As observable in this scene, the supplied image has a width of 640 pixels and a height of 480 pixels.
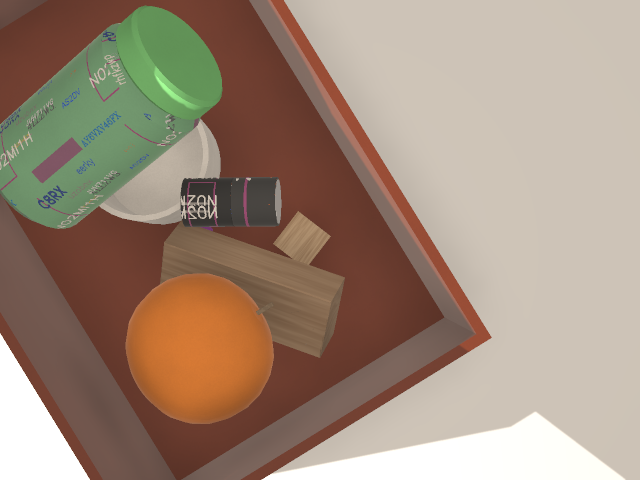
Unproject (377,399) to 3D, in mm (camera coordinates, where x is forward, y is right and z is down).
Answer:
(647, 28, 77)

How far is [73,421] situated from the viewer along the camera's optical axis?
658mm

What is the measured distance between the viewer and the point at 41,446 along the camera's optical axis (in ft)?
2.680

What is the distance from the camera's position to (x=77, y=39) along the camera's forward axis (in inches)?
32.13

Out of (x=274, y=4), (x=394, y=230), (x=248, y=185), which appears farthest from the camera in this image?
(x=394, y=230)

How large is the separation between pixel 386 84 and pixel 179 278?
186mm

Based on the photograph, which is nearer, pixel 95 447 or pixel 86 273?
pixel 95 447

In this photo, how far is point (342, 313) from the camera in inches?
32.06

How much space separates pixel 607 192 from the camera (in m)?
0.818

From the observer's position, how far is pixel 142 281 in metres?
0.815

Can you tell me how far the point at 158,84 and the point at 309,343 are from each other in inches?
8.15

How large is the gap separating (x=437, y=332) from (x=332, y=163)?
5.05 inches

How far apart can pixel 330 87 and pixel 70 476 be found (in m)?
0.316

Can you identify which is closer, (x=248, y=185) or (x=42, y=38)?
(x=248, y=185)

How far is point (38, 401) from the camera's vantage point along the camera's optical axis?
0.817 meters

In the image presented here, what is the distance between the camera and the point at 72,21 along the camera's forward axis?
2.678 ft

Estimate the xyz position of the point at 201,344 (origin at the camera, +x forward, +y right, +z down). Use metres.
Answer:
(0.701, -0.062, 0.054)
